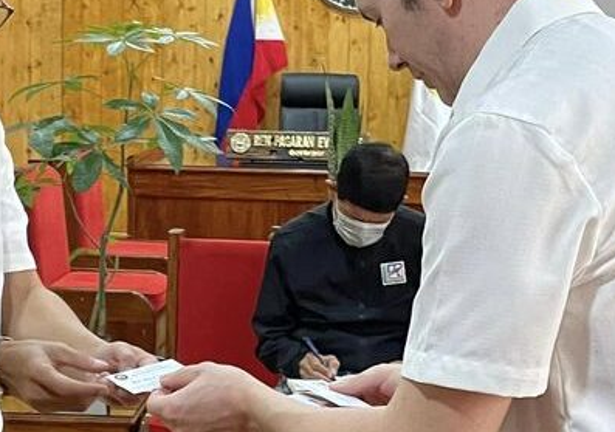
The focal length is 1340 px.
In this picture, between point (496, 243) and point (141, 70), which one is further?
point (141, 70)

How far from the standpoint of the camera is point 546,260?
102cm

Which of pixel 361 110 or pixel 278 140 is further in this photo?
pixel 361 110

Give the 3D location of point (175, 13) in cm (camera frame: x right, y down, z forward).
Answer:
(-91, -140, 927)

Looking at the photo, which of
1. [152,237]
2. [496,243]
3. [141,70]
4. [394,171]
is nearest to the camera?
[496,243]

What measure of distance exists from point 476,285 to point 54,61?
859cm

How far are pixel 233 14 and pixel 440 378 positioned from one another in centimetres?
750

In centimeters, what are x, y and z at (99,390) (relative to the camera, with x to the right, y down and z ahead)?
(-27, 23, 175)

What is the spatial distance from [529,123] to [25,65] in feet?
27.7

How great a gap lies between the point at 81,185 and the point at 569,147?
275 cm

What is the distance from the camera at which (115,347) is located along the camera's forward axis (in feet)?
6.29

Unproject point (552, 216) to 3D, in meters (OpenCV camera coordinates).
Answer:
(0.19, 0.00, 1.02)

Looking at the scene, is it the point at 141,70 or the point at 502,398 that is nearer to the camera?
the point at 502,398

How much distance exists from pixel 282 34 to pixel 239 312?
5.14 meters

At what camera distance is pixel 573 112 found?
1.04 m

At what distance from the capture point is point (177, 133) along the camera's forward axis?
373 cm

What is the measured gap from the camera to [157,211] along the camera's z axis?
6327 millimetres

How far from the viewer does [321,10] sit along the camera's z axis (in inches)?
359

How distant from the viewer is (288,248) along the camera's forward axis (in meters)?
3.64

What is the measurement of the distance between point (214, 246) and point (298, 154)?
9.74ft

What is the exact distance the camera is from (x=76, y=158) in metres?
3.71

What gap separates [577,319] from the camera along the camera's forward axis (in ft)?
3.48

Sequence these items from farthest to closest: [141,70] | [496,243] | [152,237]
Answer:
[141,70], [152,237], [496,243]
